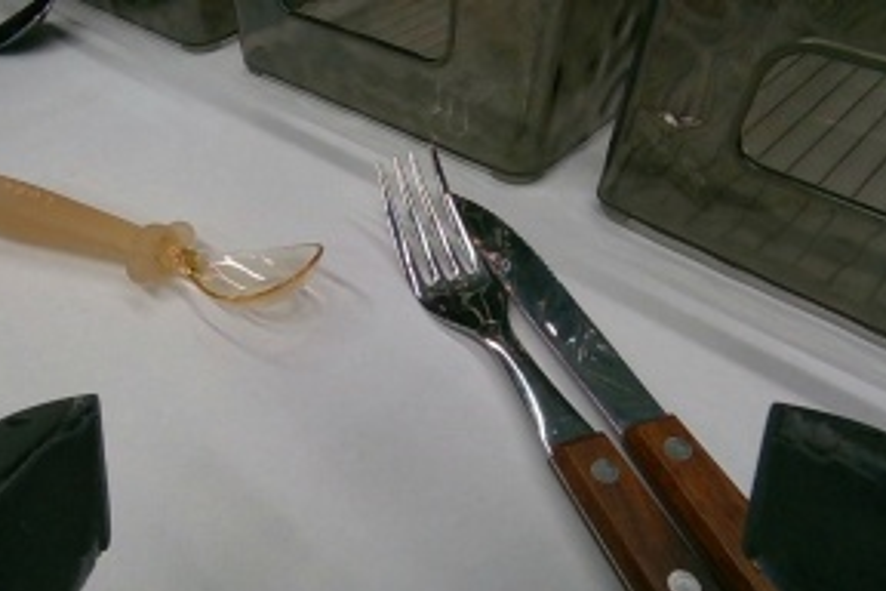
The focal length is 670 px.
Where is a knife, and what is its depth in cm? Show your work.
Location: (702, 500)
Edges: (651, 484), (701, 448)
Span in the image = sqrt((701 - 651)**2 + (484 - 448)**2) = 62 px
Real span ~ 1.3 cm
Distance = focal length * real span / span in the image = 670 * 1.3 / 62 = 14.0 cm
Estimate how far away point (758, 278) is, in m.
0.186
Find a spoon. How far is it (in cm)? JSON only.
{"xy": [4, 207], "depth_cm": 20.9}
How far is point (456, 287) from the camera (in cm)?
18.7
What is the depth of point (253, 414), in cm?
16.5
